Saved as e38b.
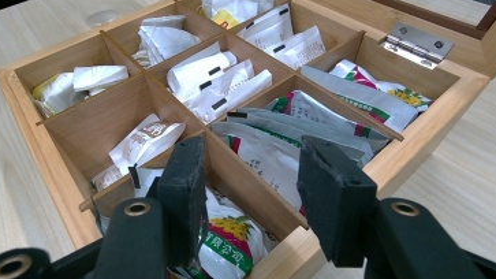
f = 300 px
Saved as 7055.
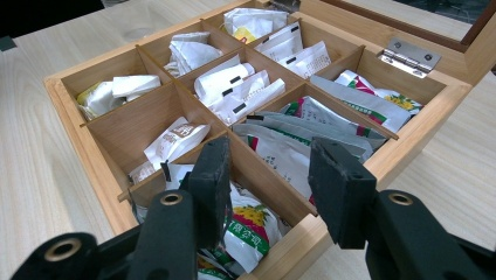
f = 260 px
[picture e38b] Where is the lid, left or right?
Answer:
right
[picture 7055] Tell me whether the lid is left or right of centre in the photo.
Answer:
right
